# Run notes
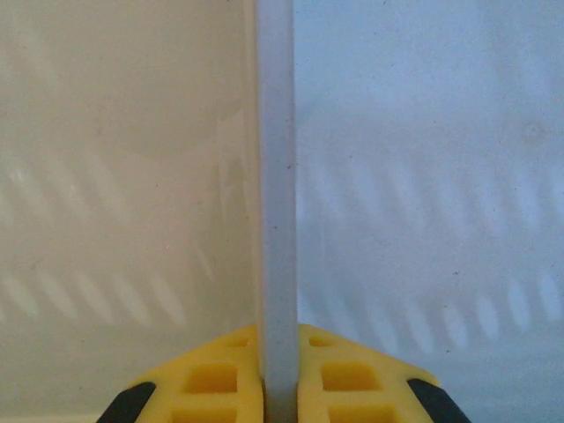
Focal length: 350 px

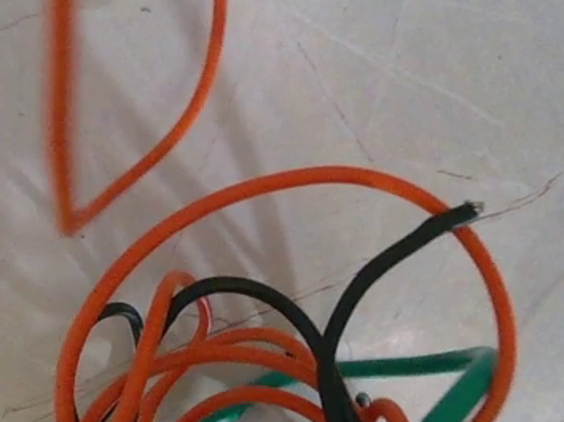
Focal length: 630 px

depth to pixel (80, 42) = 0.085 metres
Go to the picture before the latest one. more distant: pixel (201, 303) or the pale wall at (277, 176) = pixel (201, 303)
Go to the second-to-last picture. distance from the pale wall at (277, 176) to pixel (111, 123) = 0.105 metres
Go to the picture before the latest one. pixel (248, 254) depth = 0.141 metres
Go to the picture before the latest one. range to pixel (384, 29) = 0.128 metres
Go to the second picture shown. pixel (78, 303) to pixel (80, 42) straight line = 0.038 metres
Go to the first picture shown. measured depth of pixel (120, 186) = 0.138 metres
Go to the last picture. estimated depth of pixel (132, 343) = 0.096 metres
